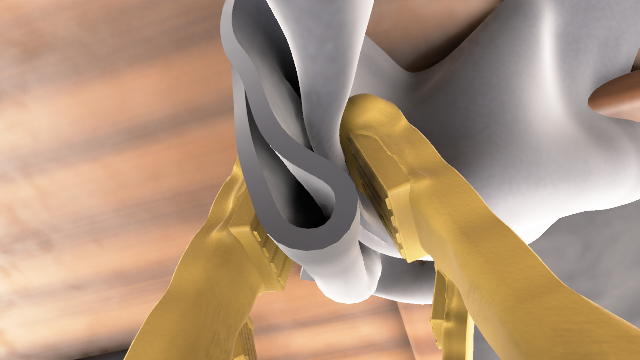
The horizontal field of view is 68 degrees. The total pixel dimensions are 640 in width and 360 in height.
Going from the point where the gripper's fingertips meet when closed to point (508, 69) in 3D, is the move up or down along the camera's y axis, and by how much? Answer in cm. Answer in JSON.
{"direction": "up", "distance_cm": 3.1}

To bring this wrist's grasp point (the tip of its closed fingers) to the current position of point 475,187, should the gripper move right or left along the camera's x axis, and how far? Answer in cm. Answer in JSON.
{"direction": "right", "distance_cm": 4.6}

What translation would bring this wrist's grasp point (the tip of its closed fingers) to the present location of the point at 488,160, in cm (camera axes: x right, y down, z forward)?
(5.1, 0.2, 1.4)

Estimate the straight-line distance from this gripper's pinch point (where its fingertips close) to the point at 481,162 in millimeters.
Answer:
51

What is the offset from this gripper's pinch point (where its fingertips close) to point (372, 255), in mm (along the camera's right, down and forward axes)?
(16, 34, 24)

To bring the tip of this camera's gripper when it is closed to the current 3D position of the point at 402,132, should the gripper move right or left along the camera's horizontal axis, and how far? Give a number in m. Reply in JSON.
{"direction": "right", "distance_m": 0.017}

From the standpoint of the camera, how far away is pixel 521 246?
7.6cm

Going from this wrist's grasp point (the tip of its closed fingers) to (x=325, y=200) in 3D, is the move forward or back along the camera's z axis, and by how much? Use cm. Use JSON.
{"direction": "back", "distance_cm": 3.3}

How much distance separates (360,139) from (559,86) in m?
0.12

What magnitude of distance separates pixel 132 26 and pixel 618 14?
0.643ft

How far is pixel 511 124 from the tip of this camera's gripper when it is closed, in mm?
67

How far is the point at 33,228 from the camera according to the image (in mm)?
260

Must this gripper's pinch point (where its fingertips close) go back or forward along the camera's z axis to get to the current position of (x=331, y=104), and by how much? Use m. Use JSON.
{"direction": "back", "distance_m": 0.033}

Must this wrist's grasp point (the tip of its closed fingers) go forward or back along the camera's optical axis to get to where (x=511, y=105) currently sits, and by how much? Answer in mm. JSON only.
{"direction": "forward", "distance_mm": 26}

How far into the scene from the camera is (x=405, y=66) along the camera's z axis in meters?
0.21

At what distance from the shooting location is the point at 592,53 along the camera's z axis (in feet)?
0.64

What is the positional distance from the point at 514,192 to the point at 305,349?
22.0 cm

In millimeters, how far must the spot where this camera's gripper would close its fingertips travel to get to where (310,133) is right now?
27

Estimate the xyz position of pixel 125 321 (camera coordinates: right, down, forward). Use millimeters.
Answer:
(-126, 92, 307)

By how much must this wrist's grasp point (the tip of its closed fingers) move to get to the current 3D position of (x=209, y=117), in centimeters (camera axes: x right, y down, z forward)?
(-5.4, -2.1, 8.5)
